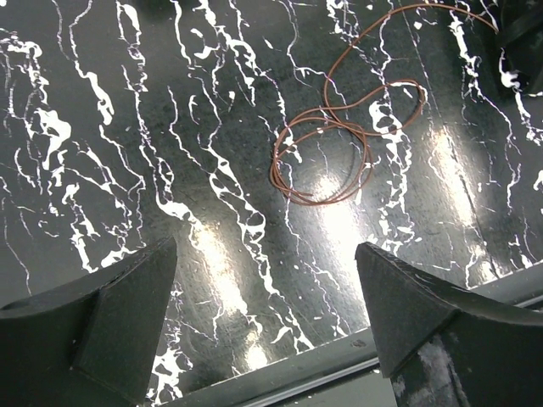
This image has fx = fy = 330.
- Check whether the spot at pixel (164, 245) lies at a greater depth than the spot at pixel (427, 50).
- no
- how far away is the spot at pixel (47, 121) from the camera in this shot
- 12.4 inches
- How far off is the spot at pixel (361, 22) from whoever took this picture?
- 12.3 inches
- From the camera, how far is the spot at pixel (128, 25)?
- 12.3 inches
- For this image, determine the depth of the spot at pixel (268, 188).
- 12.5 inches
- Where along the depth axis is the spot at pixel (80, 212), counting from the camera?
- 12.5 inches
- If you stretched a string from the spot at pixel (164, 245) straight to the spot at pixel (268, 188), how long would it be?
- 7.6 inches
